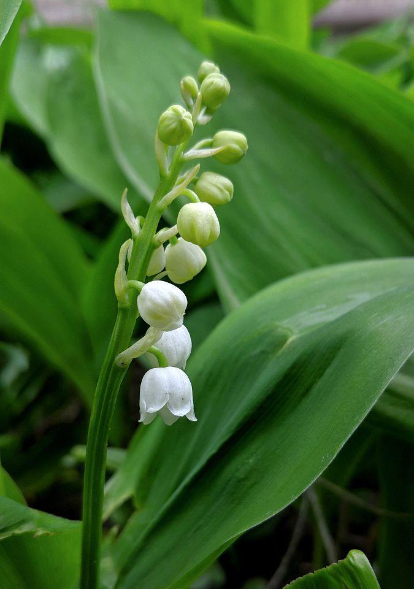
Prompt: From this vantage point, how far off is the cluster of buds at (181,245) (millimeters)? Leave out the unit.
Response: 124

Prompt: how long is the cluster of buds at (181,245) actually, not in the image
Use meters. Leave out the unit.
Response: 0.05

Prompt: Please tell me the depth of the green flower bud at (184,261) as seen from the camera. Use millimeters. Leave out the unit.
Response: 124

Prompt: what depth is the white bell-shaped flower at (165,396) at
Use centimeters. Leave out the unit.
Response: 12

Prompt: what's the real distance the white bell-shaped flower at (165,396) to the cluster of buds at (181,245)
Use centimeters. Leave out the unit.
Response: 2

